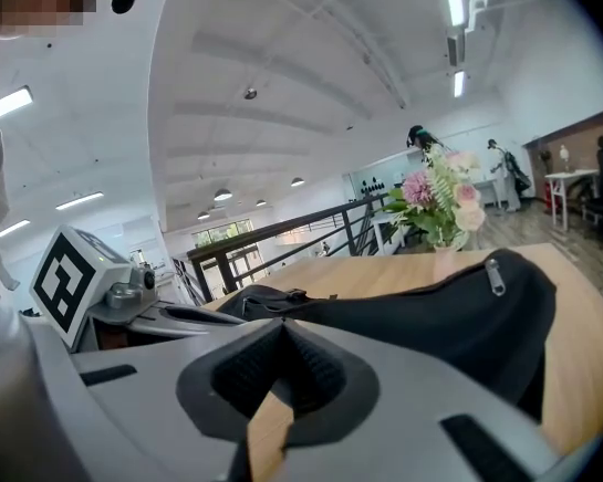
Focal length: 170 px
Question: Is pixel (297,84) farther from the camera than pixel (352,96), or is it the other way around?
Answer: Pixel (352,96), it's more distant.

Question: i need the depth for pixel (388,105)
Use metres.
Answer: About 4.01 m.

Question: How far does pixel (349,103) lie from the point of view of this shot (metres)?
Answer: Somewhere near 3.76 m.

